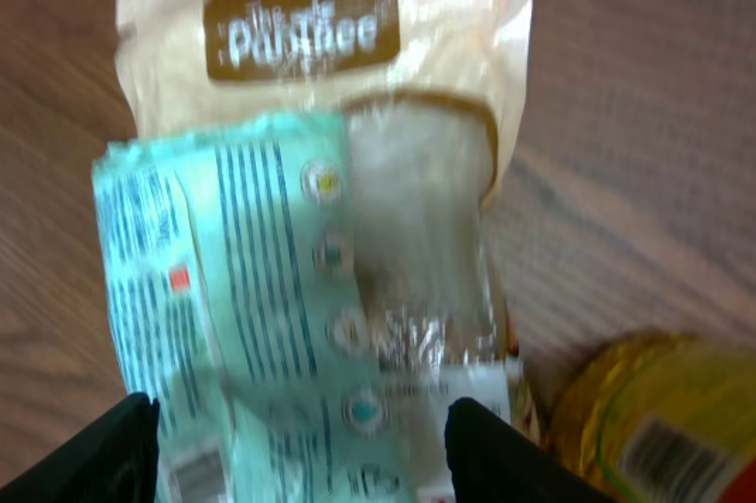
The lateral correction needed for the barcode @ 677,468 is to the right.
